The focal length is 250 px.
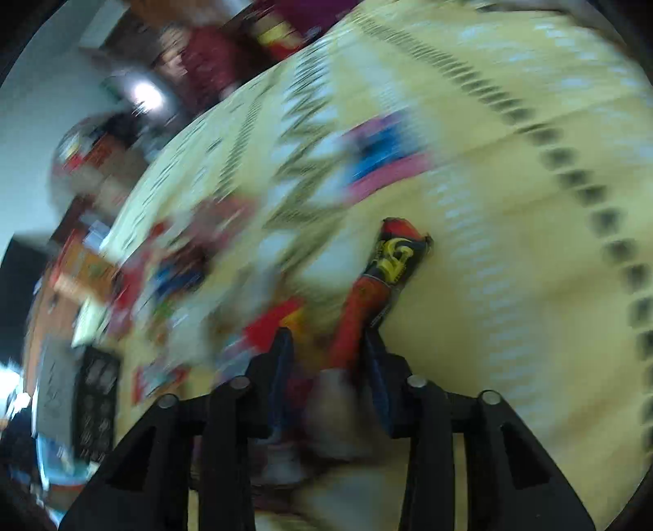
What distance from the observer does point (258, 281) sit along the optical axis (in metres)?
0.19

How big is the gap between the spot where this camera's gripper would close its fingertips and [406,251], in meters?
0.06

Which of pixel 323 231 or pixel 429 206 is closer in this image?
pixel 429 206

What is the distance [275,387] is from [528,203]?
0.16m

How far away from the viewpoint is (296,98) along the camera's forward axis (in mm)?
371

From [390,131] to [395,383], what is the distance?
20.8 centimetres

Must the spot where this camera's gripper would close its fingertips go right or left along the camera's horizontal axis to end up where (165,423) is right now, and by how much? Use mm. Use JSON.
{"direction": "left", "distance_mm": 51}

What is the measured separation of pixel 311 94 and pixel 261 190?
0.23 meters

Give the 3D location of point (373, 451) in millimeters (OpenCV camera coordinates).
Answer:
(23, 87, 96)

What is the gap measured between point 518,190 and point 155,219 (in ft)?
1.95

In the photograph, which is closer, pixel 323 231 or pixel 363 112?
pixel 323 231

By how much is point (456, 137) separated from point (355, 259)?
0.13 m

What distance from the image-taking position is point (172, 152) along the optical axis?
78.1cm

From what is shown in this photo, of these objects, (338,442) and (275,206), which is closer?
(338,442)

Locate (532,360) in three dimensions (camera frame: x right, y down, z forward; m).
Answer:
(0.093, 0.041, 0.079)

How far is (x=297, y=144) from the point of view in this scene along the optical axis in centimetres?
27.5

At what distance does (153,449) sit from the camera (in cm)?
4.4

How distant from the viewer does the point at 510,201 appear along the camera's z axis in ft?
0.38

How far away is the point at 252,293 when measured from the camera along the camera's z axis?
0.606ft

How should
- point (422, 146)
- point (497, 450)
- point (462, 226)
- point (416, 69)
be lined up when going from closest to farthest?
point (497, 450), point (462, 226), point (422, 146), point (416, 69)

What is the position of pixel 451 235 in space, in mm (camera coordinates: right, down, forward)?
(71, -20, 130)

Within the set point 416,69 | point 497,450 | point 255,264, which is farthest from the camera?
point 416,69

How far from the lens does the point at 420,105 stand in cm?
19.7

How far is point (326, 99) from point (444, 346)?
0.35 m

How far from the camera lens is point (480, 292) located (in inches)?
4.24

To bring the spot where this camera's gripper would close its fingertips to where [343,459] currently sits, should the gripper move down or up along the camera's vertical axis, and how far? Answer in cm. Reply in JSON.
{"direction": "down", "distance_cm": 5.8}

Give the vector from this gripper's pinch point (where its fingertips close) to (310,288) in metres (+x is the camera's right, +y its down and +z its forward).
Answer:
(-0.012, -0.025, 0.037)
